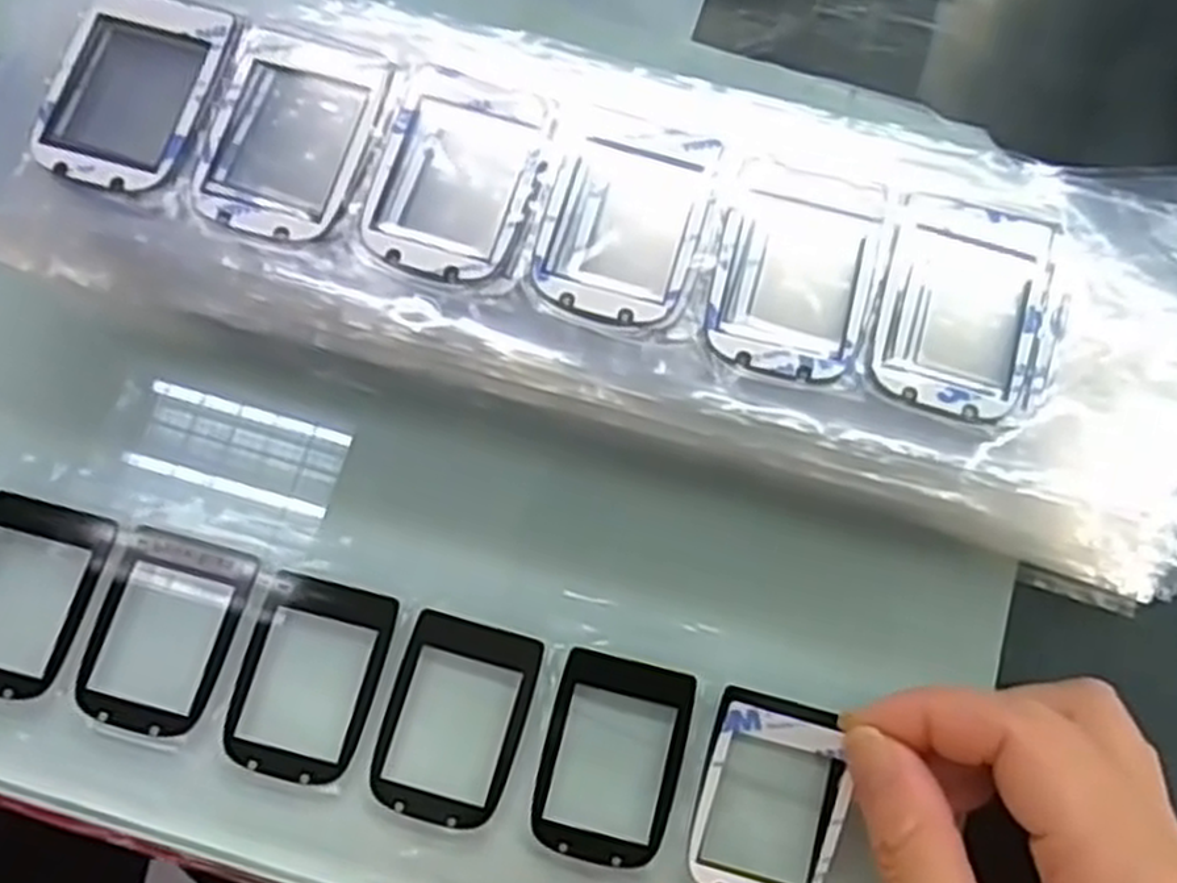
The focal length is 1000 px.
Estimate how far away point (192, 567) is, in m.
0.268
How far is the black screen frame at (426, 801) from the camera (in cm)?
26.6
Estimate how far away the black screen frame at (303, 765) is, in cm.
26.8
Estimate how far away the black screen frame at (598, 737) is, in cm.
26.4
